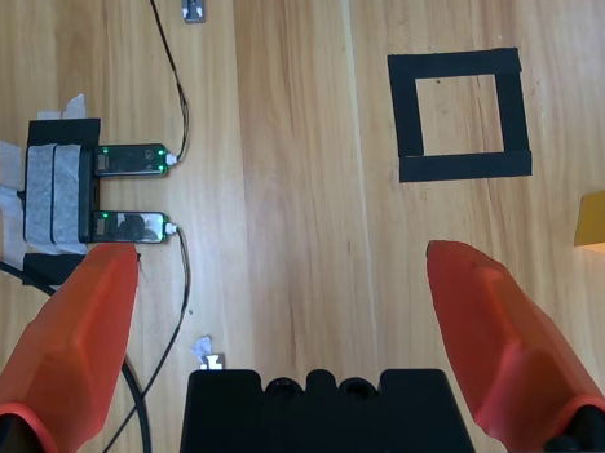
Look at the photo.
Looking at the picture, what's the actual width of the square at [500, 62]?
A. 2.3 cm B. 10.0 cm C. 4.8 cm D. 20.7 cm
B. 10.0 cm
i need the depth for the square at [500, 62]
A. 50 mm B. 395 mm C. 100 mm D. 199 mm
B. 395 mm
